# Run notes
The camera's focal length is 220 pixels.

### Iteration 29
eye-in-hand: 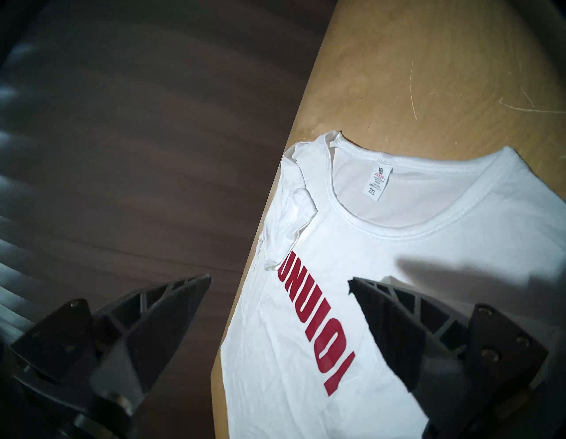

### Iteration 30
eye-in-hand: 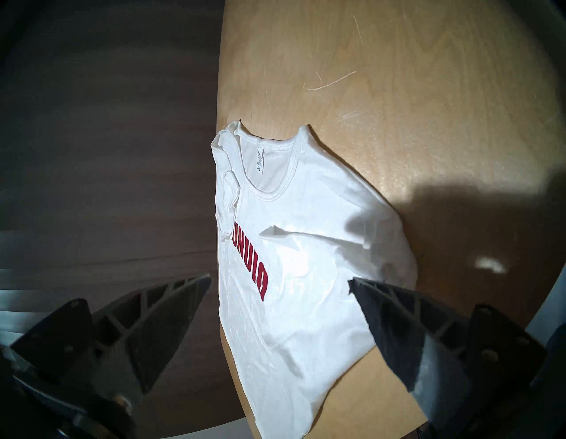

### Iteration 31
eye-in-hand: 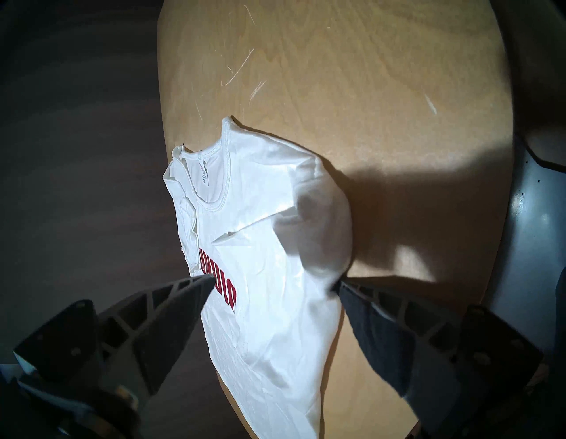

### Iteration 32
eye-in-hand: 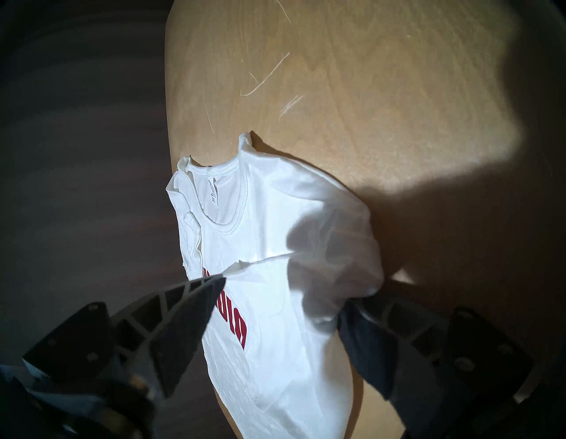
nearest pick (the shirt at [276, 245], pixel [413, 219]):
pixel [413, 219]
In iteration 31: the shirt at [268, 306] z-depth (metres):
0.18
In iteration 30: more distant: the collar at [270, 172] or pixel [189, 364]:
pixel [189, 364]
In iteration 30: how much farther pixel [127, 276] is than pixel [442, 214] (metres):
1.04
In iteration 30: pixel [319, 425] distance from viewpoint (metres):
0.21
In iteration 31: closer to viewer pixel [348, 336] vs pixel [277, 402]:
pixel [348, 336]
